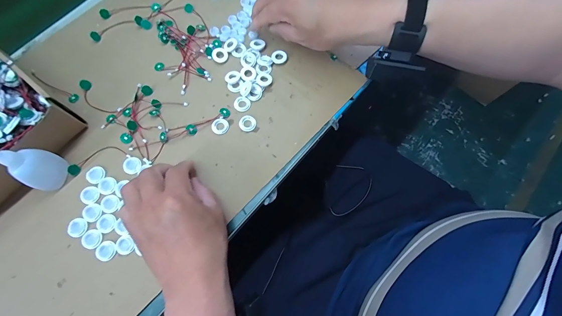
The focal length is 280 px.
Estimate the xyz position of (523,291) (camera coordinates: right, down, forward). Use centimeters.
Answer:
(21.3, 11.8, 24.5)

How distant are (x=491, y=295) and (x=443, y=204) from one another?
191mm

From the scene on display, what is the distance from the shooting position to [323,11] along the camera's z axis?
333 mm

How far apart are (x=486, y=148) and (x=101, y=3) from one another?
132.6cm

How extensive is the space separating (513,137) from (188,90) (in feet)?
4.28

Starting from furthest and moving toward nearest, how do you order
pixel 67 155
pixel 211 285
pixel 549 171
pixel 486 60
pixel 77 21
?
pixel 549 171, pixel 77 21, pixel 67 155, pixel 486 60, pixel 211 285

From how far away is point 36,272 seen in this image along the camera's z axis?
1.078ft

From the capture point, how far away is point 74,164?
366 millimetres

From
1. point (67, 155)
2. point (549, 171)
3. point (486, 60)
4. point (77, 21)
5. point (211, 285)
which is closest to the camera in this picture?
point (211, 285)

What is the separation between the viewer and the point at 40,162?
12.98 inches

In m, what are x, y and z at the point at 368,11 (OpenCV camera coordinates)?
(0.104, -0.174, 0.331)

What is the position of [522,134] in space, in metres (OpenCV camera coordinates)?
(0.980, -0.097, 1.131)

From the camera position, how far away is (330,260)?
453 millimetres

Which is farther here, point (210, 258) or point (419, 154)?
point (419, 154)

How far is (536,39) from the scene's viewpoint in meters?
0.29

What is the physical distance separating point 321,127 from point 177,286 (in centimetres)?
25.7

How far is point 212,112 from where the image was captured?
39.6cm

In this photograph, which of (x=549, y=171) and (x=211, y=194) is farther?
(x=549, y=171)

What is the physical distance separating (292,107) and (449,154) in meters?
0.98

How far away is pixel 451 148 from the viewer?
1123 millimetres

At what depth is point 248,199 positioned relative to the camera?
35.7 cm

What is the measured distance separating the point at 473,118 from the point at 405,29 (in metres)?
1.07

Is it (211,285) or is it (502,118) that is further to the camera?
(502,118)
